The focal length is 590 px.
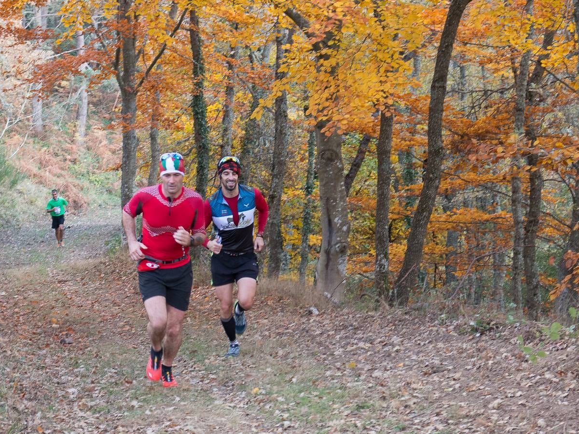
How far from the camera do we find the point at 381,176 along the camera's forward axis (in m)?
10.9

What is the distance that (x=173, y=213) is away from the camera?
6194 mm

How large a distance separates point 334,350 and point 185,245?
3.02 meters

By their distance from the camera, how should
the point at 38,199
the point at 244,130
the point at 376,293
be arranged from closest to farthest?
the point at 376,293 < the point at 244,130 < the point at 38,199

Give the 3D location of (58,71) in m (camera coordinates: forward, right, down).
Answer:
(14.46, -5.64, -3.56)

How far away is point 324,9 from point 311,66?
1.28 metres

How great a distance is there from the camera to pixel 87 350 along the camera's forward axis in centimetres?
856

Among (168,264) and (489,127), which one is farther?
(489,127)

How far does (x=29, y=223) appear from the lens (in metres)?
29.5

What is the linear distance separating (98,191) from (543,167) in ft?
110

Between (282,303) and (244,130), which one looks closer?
(282,303)

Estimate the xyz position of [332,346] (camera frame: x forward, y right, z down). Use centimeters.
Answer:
(829, 60, 181)

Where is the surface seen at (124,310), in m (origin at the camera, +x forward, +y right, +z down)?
(12.03, -3.35, 1.90)

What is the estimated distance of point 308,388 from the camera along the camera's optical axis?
6.53 metres

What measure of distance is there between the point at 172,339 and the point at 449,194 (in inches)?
594

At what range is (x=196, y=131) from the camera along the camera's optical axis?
15505 mm

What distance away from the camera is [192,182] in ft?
81.3

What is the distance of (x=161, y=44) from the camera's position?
51.0 feet

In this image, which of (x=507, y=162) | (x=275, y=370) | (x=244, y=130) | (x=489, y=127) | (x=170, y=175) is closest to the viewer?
(x=170, y=175)

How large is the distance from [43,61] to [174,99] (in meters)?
18.9

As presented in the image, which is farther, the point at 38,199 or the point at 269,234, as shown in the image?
the point at 38,199

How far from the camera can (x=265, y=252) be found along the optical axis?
22.9 m

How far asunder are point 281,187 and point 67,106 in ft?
112
